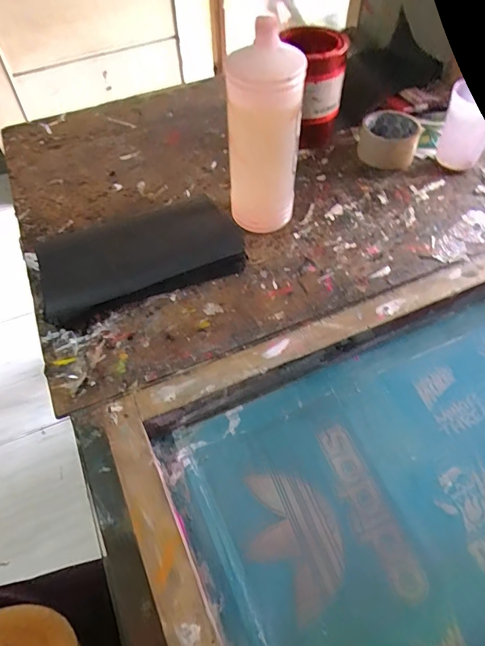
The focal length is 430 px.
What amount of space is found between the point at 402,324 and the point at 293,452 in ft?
0.635

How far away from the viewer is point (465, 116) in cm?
62.0

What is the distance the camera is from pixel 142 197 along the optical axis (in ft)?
2.125

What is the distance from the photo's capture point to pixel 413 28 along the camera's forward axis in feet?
2.525

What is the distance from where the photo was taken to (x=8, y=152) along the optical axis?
760 mm

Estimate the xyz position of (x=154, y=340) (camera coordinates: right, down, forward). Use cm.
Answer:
(-10.0, 2.0, 49.1)

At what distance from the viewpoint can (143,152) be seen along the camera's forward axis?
28.59 inches

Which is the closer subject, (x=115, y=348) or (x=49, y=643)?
(x=49, y=643)

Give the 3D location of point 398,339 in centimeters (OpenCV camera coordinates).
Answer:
(17.0, 1.8, 47.3)

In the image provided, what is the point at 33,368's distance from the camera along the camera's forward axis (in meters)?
1.207

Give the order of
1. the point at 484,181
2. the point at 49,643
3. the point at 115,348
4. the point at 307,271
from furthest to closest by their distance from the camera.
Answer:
the point at 484,181
the point at 307,271
the point at 115,348
the point at 49,643

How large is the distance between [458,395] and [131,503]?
0.326 metres

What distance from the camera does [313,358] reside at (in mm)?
436

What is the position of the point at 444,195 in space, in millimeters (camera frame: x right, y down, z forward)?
(293, -185, 629)

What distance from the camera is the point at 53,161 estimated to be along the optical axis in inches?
29.37

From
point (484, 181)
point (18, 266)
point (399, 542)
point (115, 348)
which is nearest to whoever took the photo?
point (399, 542)

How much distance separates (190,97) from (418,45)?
418mm

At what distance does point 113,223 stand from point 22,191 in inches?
6.87

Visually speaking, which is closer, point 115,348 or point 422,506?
point 422,506

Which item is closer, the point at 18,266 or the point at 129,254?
the point at 129,254

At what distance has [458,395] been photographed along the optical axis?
435mm

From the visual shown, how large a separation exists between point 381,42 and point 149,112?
0.469 metres

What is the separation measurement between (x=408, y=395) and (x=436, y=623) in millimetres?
191
